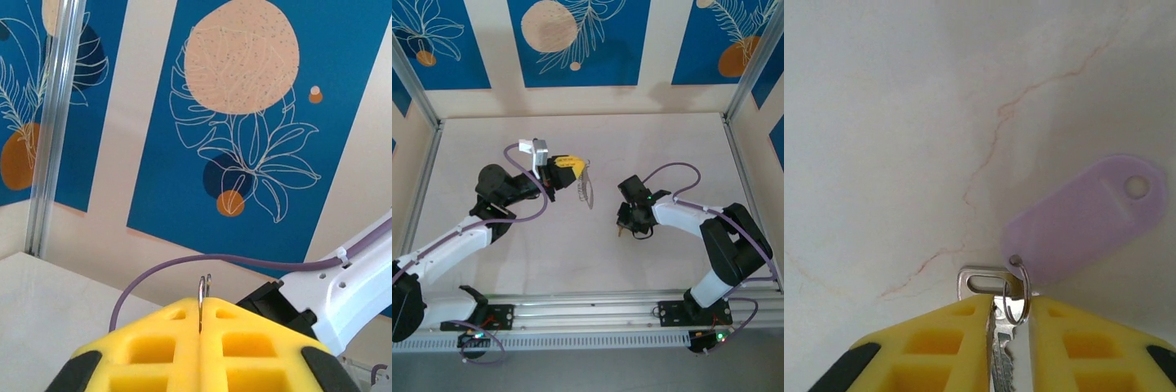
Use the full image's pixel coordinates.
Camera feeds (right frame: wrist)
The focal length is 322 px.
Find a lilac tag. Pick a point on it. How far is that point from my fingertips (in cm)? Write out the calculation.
Where the fingertips would meet: pixel (1012, 310), depth ≈ 9.4 cm
Lilac tag: pixel (1087, 221), depth ≈ 8.8 cm
Ahead = object depth − fingertip depth = 8.8 − 9.4 = -0.6 cm
Right of the fingertips ≈ 2.0 cm
Down from the fingertips ≈ -2.7 cm
Total distance = √(ahead² + right² + down²) = √((-0.6)² + 2.0² + (-2.7)²) = 3.4 cm
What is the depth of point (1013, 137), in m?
0.087
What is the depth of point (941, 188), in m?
0.098
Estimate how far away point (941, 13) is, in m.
0.084
